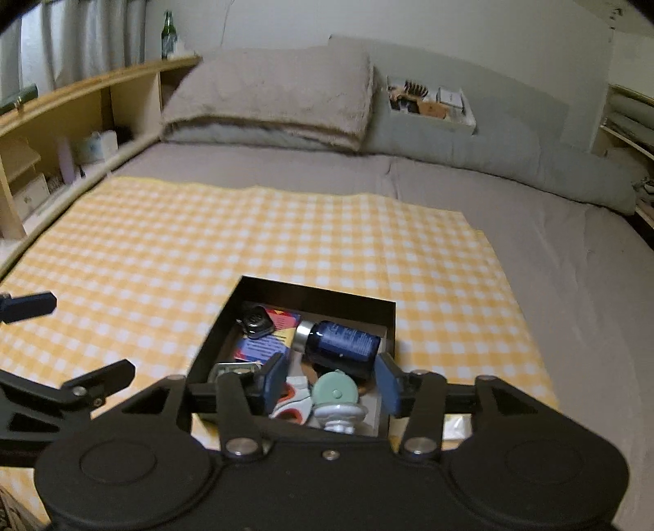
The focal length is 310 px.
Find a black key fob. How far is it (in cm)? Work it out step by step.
Pixel: (255, 320)
Edges: (242, 328), (268, 314)
Span in the image = sqrt((268 - 242)^2 + (328 - 314)^2) = 30 px
Physical span ≈ 3.7 cm
Depth = focal length * physical span / span in the image = 310 * 3.7 / 30 = 38.2 cm
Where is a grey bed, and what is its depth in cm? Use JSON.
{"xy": [572, 286], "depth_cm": 53.0}
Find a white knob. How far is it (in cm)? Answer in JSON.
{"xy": [339, 414], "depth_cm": 26.6}
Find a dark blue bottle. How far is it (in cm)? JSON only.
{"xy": [339, 339], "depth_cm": 32.3}
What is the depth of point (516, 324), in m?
0.44
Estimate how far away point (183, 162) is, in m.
0.78
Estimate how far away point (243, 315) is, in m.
0.38
